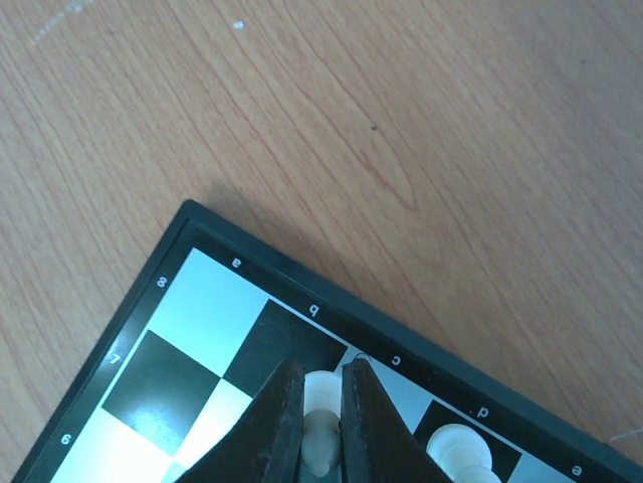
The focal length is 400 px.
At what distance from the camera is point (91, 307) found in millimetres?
158

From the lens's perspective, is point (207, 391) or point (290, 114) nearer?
point (207, 391)

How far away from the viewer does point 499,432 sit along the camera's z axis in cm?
12.3

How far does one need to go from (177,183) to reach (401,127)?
9.4 centimetres

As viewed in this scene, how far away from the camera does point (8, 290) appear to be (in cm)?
16.2

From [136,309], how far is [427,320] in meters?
0.10

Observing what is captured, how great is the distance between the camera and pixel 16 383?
6.16 inches

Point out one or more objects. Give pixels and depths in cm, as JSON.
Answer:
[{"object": "board", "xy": [202, 292], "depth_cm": 13.8}]

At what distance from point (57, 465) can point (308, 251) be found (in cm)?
11.5

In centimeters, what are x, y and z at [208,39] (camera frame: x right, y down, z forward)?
(-4.9, -8.6, 16.8)

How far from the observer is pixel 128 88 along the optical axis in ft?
0.55

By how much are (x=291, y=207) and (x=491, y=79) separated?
9.4 cm

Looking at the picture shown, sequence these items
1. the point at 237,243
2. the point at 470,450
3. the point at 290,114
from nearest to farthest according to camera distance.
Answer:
the point at 470,450
the point at 237,243
the point at 290,114

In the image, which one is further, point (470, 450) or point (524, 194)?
point (524, 194)

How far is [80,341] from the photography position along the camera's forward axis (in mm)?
156

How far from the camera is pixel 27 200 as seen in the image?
0.545 ft

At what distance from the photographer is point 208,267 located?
0.14 m

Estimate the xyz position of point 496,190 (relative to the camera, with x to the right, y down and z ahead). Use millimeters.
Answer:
(67, -19, 149)
